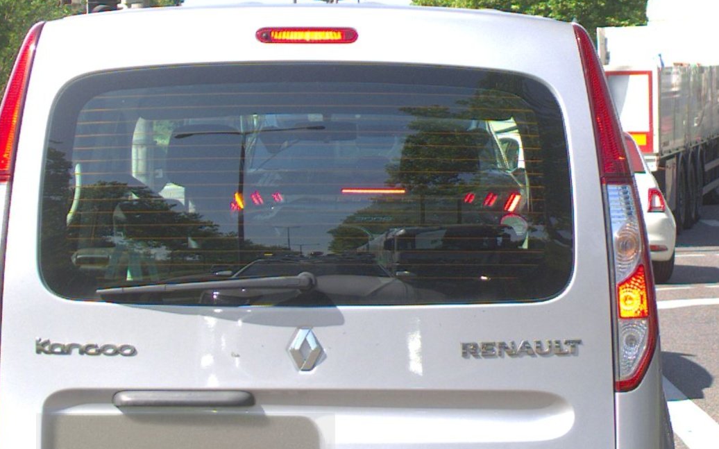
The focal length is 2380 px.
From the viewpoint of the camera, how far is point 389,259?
5.40 m

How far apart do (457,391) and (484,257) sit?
29.4 inches

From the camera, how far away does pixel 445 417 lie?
17.5 feet

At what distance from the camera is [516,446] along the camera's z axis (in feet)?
17.8

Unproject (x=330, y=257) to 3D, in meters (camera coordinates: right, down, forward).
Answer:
(-0.07, 0.08, 6.02)

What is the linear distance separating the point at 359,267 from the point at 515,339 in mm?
398

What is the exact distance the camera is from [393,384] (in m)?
5.35

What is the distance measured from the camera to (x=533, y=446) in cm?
541

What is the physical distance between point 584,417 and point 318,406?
0.61 metres

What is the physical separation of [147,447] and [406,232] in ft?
2.66

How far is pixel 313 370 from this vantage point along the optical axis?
5188 mm

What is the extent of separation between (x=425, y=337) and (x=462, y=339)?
83 mm

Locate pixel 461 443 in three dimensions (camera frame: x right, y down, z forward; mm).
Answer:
(230, 491, 5386)

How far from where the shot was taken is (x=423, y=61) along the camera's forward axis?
17.9ft

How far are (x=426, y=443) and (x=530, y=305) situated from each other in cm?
39

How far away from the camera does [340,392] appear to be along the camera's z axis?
5358 millimetres

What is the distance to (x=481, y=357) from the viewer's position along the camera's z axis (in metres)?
5.34

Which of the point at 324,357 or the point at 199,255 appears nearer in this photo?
the point at 324,357

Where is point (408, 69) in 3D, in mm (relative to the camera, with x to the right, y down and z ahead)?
(110, -348, 5387)

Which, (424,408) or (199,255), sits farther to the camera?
(199,255)
